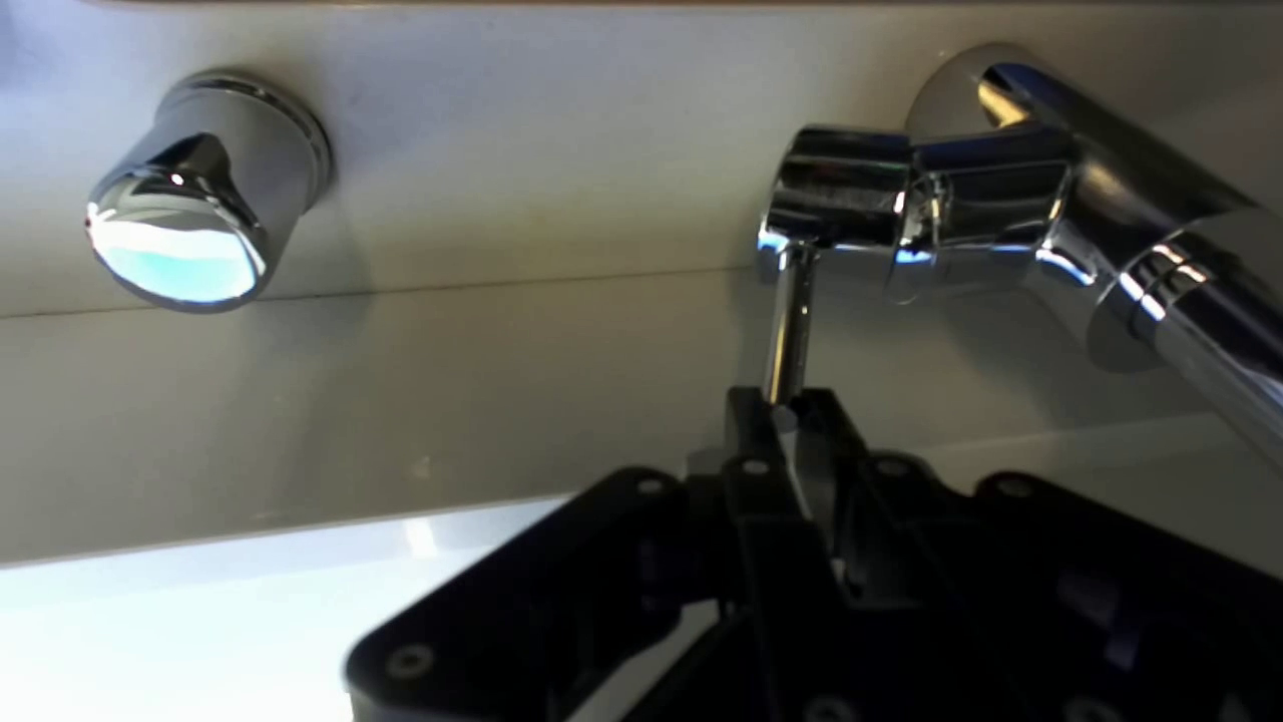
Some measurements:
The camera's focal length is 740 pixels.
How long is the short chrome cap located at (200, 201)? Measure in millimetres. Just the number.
70

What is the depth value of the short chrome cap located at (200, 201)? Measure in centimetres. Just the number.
17.4

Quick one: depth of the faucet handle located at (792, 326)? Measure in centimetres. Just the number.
18.1

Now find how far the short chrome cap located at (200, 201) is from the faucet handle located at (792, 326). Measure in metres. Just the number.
0.144

